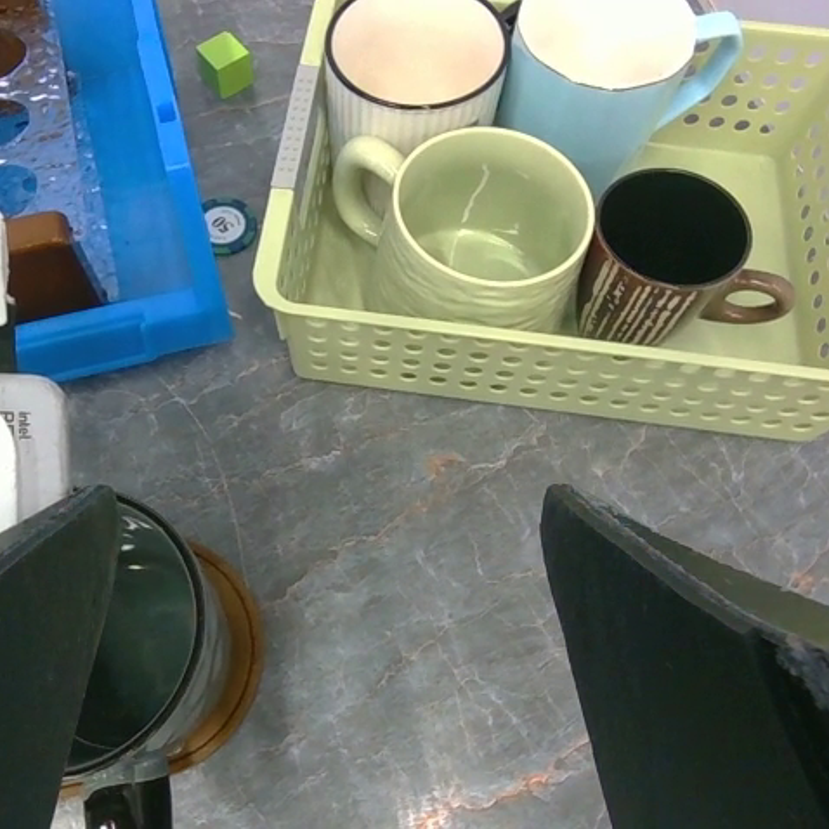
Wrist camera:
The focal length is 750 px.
The approach depth from the fingertips to the mug at [143, 639] is about 0.044m.
The Euclidean distance from the gripper fingertips to the green cube at [224, 63] is 0.389m.
The lateral move that lines the hand up with the mug at [143, 639] is 0.079m to the left.
